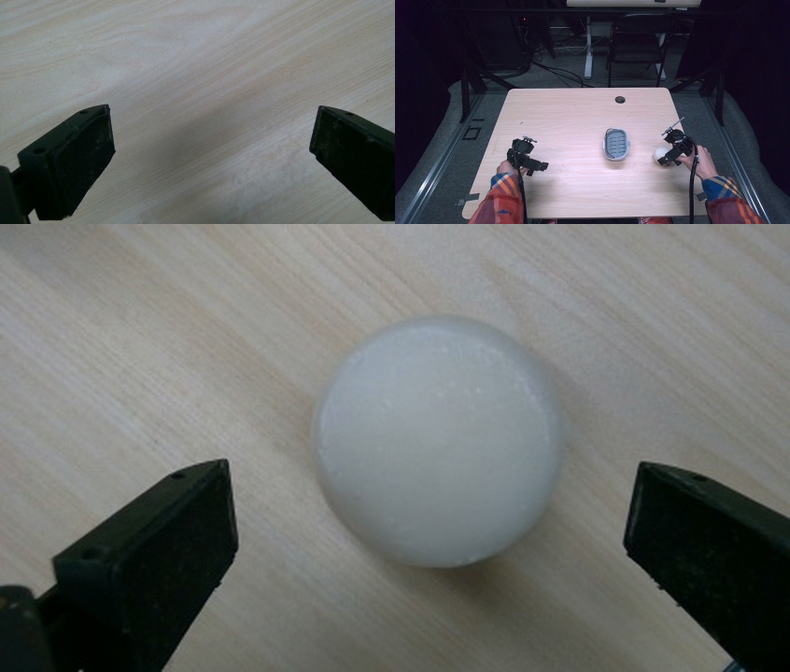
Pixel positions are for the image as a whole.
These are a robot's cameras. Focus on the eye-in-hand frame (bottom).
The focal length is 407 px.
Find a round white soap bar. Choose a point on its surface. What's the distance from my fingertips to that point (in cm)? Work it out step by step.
Where the fingertips would meet: at (426, 471), depth ~ 11.2 cm
Round white soap bar: at (440, 439), depth ~ 9.3 cm
Forward = object depth - fingertip depth = 9.3 - 11.2 = -1.9 cm
Right of the fingertips ~ 0.2 cm
Down from the fingertips ~ -0.8 cm
Straight-line distance = sqrt(forward**2 + right**2 + down**2) = sqrt((-1.9)**2 + 0.2**2 + (-0.8)**2) = 2.1 cm
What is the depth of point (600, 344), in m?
0.129
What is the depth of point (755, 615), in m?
0.062
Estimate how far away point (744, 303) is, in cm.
12.5
